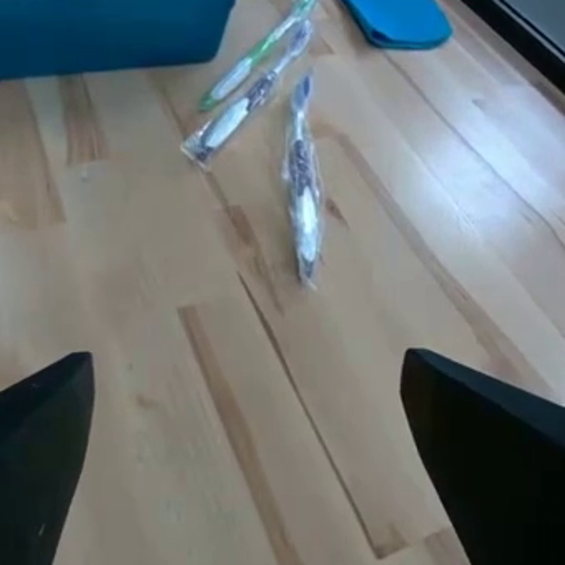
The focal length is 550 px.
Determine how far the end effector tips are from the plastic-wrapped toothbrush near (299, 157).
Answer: Roughly 29.9 cm.
